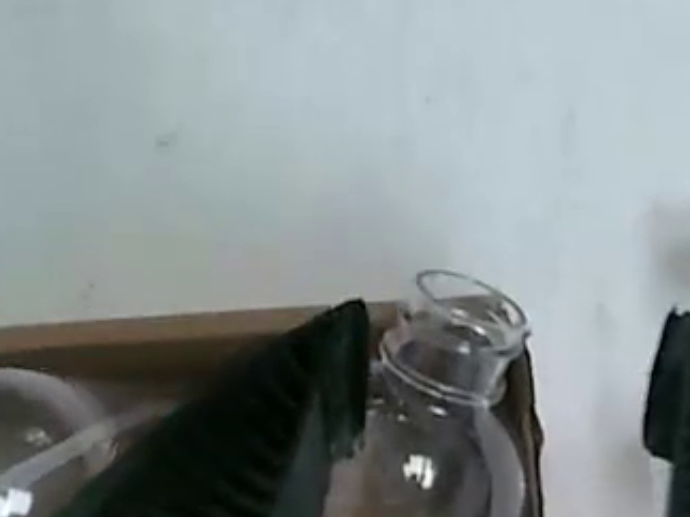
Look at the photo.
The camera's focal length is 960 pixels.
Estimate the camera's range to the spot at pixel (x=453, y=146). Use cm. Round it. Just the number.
22
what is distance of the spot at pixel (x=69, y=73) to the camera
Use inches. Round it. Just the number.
10
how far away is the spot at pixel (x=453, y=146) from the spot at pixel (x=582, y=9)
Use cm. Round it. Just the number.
4
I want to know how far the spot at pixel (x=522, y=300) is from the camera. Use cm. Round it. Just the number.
21
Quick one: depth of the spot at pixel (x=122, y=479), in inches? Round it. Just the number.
4
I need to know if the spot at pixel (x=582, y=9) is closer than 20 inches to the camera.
yes
